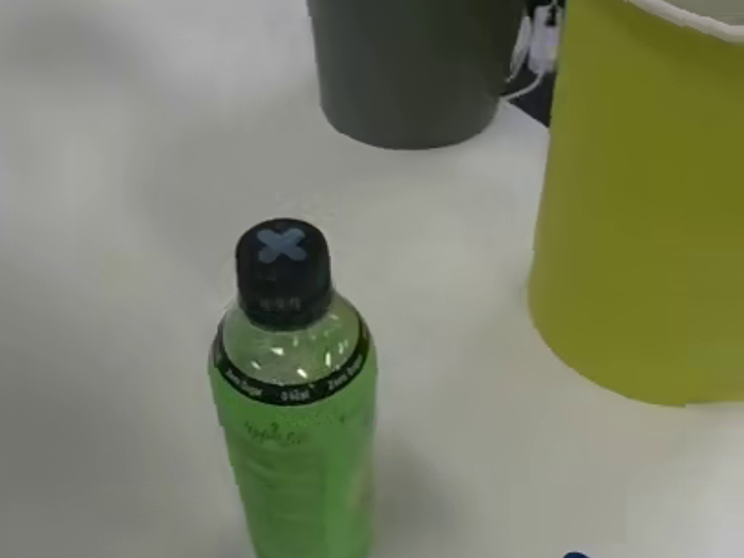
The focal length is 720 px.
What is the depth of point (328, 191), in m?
0.568
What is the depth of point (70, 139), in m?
0.634
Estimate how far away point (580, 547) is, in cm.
37.2
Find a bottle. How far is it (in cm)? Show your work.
Pixel: (295, 381)
Endpoints: (216, 403), (373, 403)
Span in the image = 373 − 216 = 157 px
Real span ≈ 5.7 cm
Distance from the camera = focal length × real span ÷ span in the image = 720 × 5.7 ÷ 157 = 26.1 cm
